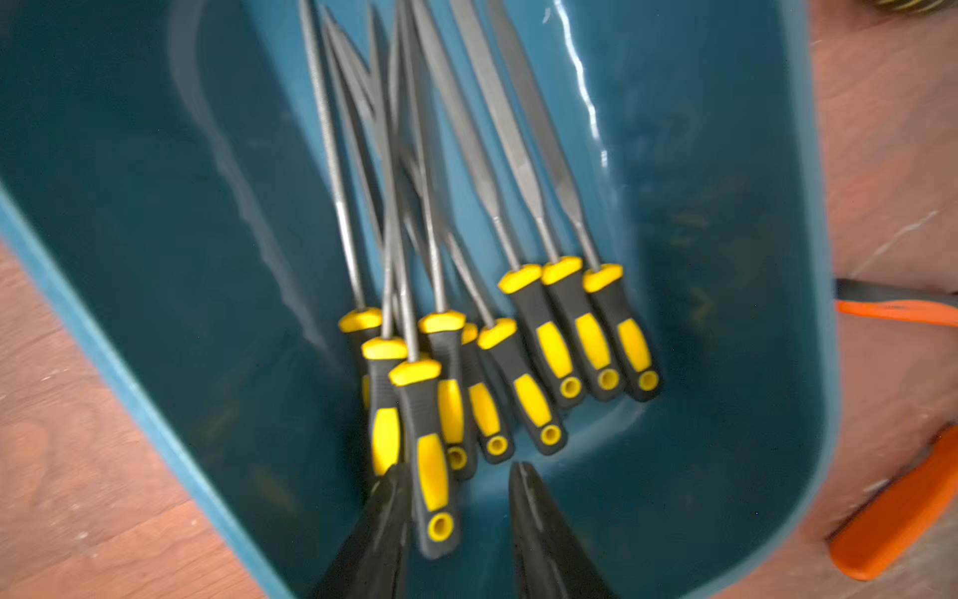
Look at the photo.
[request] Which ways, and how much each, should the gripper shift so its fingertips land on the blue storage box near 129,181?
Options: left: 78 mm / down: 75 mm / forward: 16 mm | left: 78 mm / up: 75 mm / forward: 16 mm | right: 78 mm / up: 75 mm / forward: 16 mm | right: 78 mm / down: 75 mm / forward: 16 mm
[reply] left: 78 mm / up: 75 mm / forward: 16 mm
